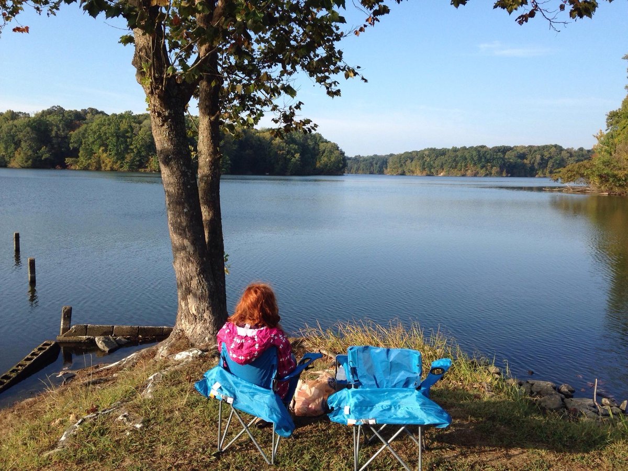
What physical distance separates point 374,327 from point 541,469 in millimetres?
6399

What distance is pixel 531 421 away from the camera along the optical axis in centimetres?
398

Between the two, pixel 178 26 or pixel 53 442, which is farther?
pixel 178 26

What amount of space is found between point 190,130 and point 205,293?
2.62 meters

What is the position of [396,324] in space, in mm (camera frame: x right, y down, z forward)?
(1675, 1802, 10070)

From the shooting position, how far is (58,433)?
3873 mm

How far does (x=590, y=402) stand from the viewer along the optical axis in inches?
257

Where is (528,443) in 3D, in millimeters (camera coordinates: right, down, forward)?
(1564, 1510, 3629)

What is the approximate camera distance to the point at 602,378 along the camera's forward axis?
8.08 meters

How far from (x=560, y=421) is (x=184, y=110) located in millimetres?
4883

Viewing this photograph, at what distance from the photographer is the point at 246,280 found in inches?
524

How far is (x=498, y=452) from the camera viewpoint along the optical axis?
347cm

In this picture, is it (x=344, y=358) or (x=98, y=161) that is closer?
(x=344, y=358)

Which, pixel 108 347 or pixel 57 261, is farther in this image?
pixel 57 261

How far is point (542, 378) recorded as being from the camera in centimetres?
795

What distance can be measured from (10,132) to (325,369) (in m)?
84.6

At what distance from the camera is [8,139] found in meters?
74.8

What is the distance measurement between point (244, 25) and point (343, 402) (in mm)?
3568

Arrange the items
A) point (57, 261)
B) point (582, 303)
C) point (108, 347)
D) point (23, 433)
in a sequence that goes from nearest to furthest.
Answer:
point (23, 433) → point (108, 347) → point (582, 303) → point (57, 261)

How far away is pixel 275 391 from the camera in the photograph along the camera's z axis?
11.0ft

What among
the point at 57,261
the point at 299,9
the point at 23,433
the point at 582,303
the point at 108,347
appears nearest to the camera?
the point at 23,433

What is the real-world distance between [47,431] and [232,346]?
6.28 ft

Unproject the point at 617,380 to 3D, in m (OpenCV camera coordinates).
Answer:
(4.86, 2.32, 7.98)
